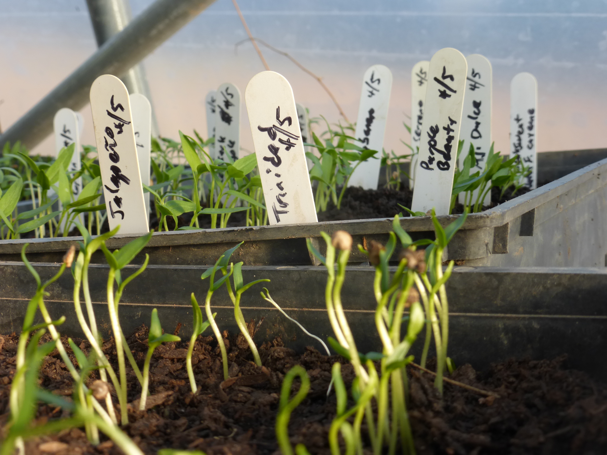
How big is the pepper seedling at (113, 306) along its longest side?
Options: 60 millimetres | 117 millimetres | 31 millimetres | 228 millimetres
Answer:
60 millimetres
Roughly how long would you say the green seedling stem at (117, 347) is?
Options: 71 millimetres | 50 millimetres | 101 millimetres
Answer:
50 millimetres
